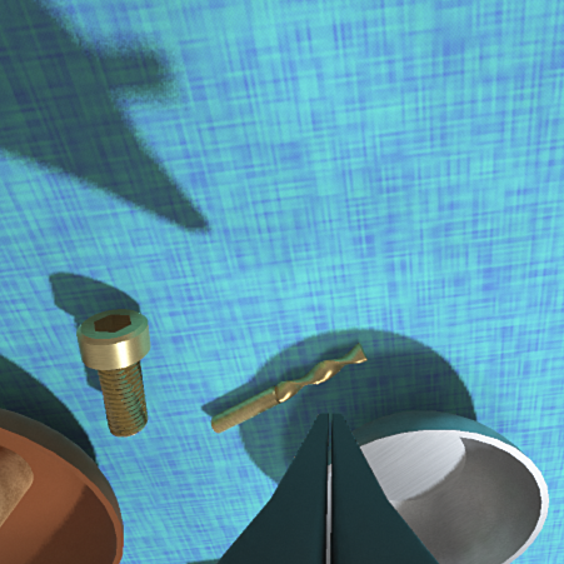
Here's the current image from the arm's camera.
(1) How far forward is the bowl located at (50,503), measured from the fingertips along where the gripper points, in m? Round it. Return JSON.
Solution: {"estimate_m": 0.05}
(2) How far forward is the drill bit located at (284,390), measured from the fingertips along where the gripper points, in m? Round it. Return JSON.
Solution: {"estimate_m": 0.05}
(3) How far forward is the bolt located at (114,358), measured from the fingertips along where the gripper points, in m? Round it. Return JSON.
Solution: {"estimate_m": 0.03}
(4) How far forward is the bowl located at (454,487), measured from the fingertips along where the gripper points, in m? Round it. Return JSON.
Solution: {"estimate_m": 0.06}
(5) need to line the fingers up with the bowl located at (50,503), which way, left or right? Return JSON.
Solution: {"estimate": "left"}
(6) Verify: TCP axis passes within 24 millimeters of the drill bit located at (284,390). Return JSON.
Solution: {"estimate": false}
